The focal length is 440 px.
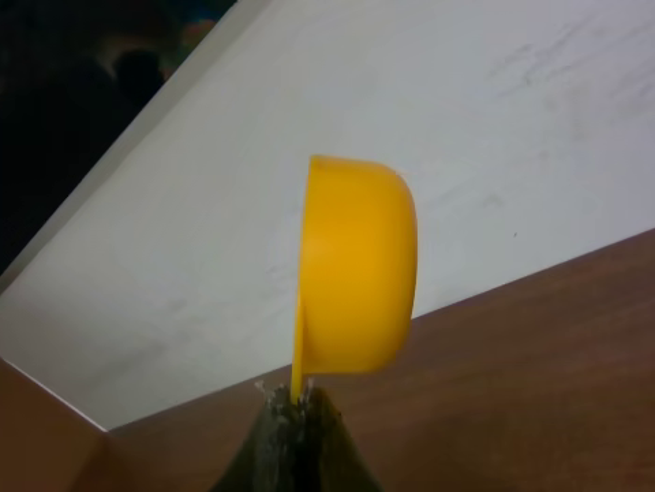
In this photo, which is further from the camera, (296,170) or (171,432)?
(171,432)

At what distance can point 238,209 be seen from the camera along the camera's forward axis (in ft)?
1.719

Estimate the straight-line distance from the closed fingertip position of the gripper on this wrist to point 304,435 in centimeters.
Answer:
2.1

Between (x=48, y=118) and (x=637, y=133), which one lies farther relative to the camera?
(x=48, y=118)

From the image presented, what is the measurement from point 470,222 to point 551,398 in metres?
0.181

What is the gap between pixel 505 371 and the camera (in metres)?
0.406

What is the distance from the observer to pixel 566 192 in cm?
41.9

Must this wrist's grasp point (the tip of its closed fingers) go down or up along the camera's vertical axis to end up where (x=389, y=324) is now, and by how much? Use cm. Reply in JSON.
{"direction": "up", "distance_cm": 1.8}

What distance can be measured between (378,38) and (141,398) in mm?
772

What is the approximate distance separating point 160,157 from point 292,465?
0.498 metres

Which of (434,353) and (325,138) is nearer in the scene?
(325,138)

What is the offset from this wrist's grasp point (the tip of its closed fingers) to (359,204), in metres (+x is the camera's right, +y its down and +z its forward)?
(0.012, -0.044, 0.004)

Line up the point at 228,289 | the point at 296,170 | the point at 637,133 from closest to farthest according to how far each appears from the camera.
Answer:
1. the point at 637,133
2. the point at 296,170
3. the point at 228,289

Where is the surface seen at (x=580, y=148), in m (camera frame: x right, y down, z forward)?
(0.220, -0.085, 0.395)

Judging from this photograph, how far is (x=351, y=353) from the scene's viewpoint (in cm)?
9.7

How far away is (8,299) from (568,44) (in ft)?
2.981

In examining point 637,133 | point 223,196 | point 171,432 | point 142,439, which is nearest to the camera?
point 637,133

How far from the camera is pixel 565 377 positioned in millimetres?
363

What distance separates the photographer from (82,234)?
24.33 inches

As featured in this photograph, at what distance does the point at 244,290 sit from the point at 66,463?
651 mm

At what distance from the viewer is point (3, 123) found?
64.3 cm

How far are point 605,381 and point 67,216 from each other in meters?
0.659

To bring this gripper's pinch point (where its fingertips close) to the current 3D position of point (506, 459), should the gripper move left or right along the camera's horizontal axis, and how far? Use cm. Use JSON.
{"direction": "right", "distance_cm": 14.1}

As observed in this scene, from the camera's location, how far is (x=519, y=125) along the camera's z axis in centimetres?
39.6

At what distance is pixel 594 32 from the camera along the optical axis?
345 millimetres

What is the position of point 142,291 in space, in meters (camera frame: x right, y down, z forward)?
(-0.281, 0.069, 0.656)

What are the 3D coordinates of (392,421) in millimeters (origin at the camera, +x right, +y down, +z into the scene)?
(64, 176, 447)
